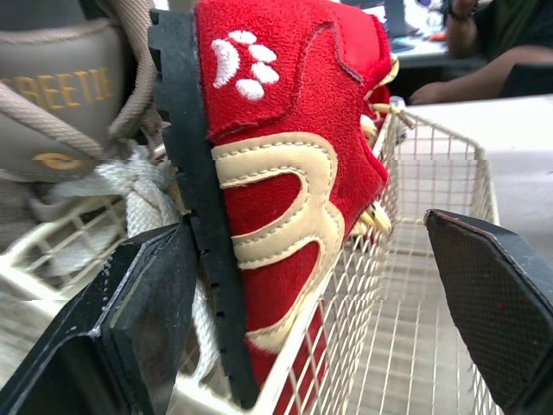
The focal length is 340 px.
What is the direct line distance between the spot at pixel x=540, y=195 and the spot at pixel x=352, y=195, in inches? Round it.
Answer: 14
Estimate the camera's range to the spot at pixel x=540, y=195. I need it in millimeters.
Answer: 353
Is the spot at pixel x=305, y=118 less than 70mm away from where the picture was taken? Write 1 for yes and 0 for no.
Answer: 0
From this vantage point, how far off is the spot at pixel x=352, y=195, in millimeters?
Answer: 106
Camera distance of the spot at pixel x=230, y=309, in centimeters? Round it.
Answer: 10
